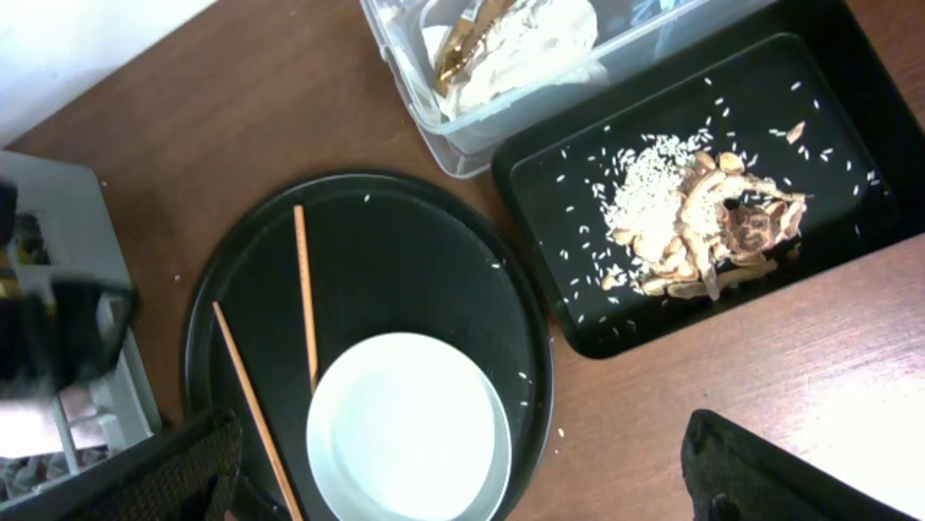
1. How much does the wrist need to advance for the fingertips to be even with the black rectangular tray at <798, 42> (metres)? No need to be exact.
approx. 0.33 m
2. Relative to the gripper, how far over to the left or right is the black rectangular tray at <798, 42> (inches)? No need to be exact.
10 in right
